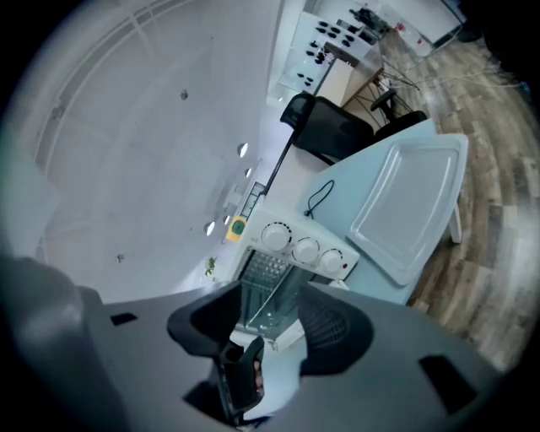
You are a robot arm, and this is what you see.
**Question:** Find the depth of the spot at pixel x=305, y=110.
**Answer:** 76.1cm.

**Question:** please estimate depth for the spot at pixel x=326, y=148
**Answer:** 77.6cm.

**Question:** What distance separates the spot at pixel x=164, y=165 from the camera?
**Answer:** 237.4cm.

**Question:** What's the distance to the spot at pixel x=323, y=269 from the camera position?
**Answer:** 24.1cm.

